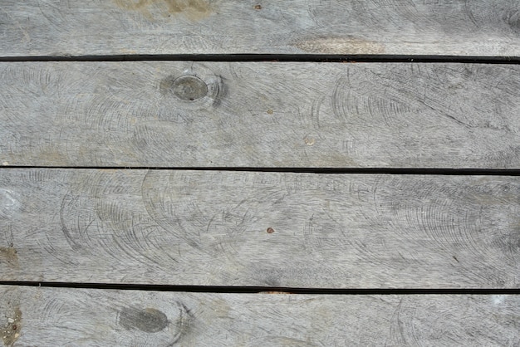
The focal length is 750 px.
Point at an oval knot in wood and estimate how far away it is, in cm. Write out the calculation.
Location: (189, 88)
Opposite edges: (172, 86), (207, 90)
Span in the image = sqrt((207 - 172)^2 + (90 - 86)^2) = 35 px
Actual span ≈ 4.8 cm
Distance from the camera = focal length * actual span / span in the image = 750 * 4.8 / 35 = 102.9 cm
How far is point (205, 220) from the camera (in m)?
1.001
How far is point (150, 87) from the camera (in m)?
1.027
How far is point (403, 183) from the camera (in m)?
1.006
